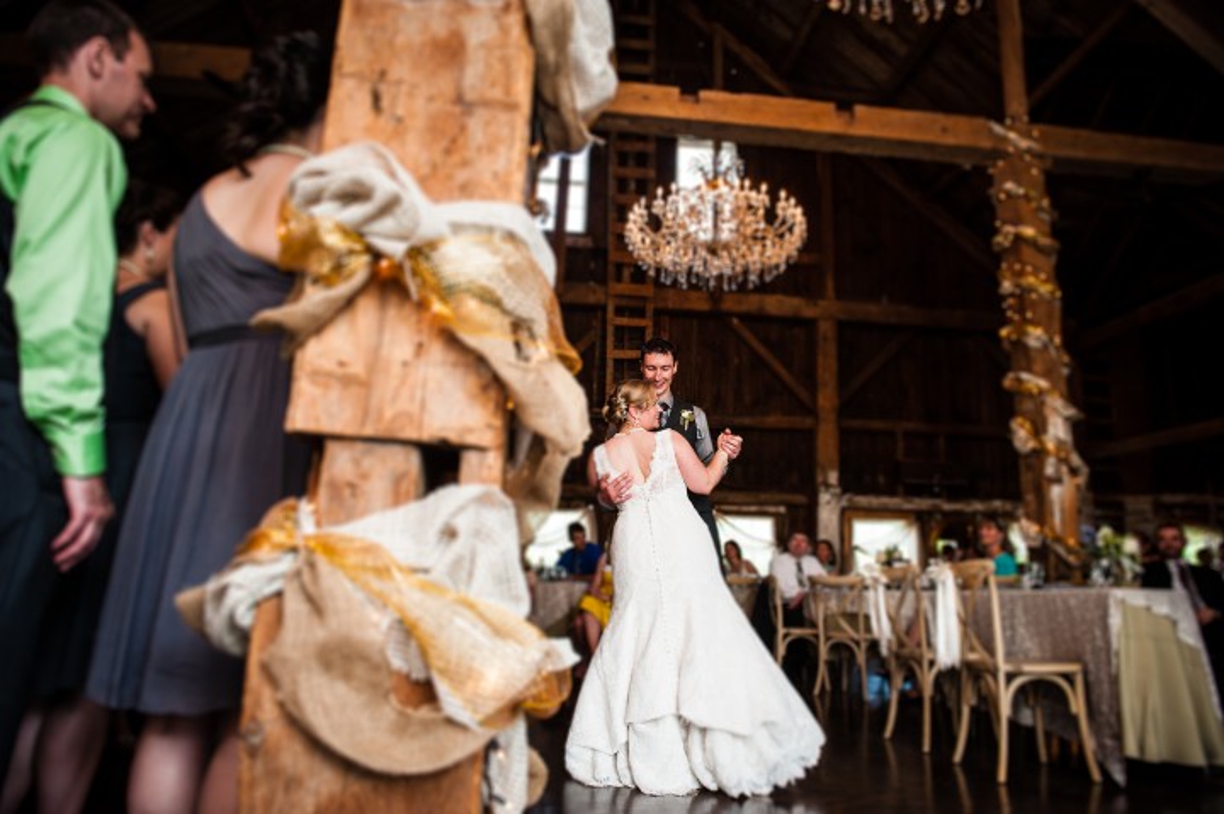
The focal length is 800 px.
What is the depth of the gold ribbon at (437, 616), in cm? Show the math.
Edge pixels: (268, 514), (556, 712)
Real size ≈ 40.6 cm
Apparent size = √((556 − 268)² + (712 − 514)²) = 349 px
Distance from the camera = focal length × real size / apparent size = 800 × 40.6 / 349 = 93.1 cm
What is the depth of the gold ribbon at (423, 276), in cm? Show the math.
Edge pixels: (253, 324), (581, 358)
Real size ≈ 41.2 cm
Apparent size = √((581 − 253)² + (358 − 324)²) = 330 px
Distance from the camera = focal length × real size / apparent size = 800 × 41.2 / 330 = 99.9 cm
